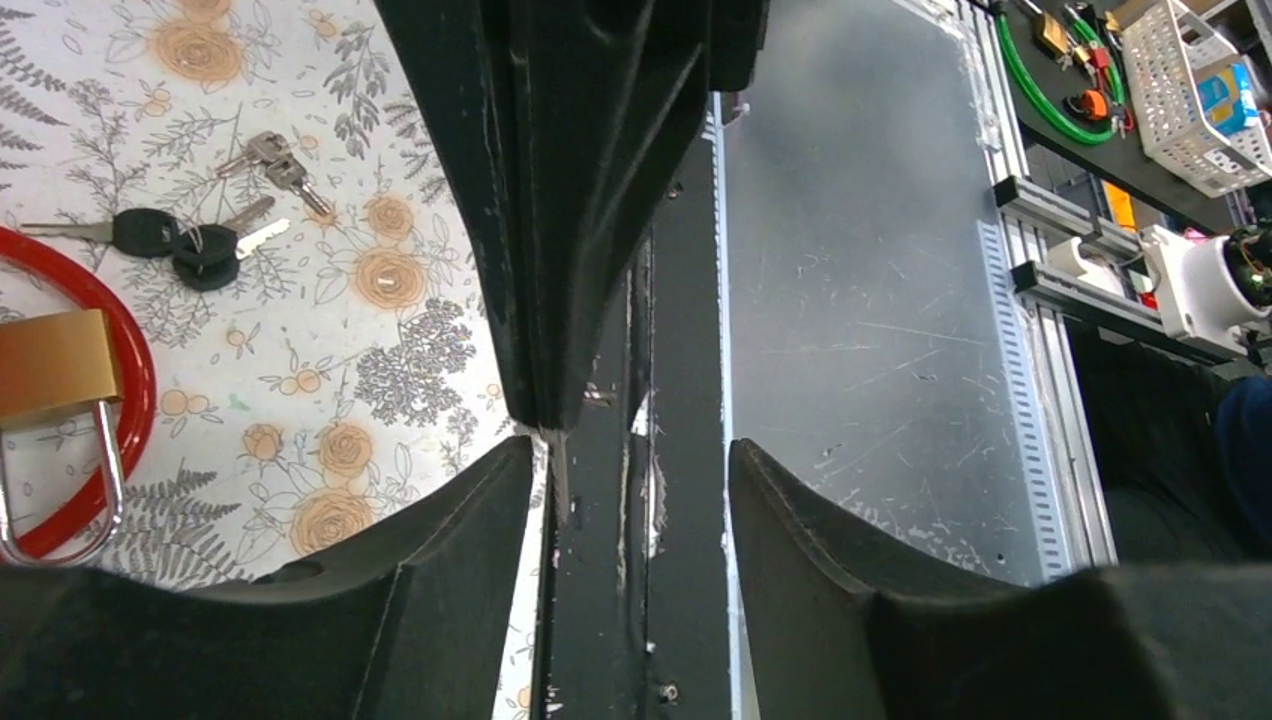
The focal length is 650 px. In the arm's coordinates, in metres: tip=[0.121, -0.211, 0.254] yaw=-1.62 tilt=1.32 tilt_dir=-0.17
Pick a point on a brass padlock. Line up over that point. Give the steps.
Brass padlock: pixel (56, 365)
Spot straight below the gripper: (441, 565)
Offset right in the image ~ -0.181 m
Offset up in the image ~ 0.072 m
Image right, in the arm's axes = (cos(yaw), sin(yaw)) = (cos(-1.62), sin(-1.62)) = (-0.049, -0.999)
Image up, in the arm's axes = (-sin(yaw), cos(yaw)) = (0.999, -0.049)
Move = offset right * image right + offset up * image up = -0.181 * (-0.049, -0.999) + 0.072 * (0.999, -0.049) = (0.081, 0.177) m
Target = tip + move = (0.121, -0.211) + (0.081, 0.177) = (0.202, -0.034) m
Distance to move = sqrt(0.081**2 + 0.177**2) = 0.195 m
Lined up before moving (within 0.02 m)? 0.195 >= 0.02, so no
